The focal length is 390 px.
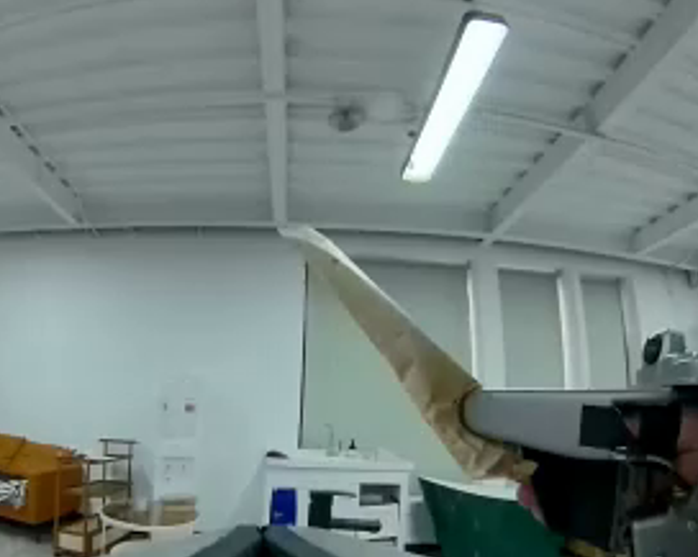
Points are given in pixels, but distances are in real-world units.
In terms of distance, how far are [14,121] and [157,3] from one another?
1.457 meters

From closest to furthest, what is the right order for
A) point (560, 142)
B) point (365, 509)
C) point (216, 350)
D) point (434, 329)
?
point (365, 509), point (560, 142), point (216, 350), point (434, 329)

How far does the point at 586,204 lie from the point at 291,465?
3.380 meters

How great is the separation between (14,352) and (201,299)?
1.969 m

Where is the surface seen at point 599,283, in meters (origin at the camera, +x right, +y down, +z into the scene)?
(2.798, -0.009, 4.175)

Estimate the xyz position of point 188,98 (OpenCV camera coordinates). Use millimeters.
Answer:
(-942, -1153, 2206)

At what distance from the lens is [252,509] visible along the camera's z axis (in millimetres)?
2701

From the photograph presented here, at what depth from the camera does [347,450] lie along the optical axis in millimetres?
3055

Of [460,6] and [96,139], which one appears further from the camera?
[96,139]

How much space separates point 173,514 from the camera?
181.9 centimetres

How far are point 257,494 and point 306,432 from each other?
66.1 cm

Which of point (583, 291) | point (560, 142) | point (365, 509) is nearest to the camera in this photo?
point (365, 509)

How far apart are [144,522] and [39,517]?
990mm

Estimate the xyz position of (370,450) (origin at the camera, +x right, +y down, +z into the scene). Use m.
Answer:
(0.227, 1.451, 3.133)

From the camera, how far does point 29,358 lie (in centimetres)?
278.0

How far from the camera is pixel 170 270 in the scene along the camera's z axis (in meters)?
3.343

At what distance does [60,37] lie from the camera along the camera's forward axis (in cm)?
158.6

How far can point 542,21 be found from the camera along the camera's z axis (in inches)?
71.60

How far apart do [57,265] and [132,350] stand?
125.5 centimetres

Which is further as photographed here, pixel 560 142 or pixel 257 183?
pixel 257 183

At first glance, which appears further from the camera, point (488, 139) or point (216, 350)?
point (216, 350)

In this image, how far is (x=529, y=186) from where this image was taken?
3072mm

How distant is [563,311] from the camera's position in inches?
154.84
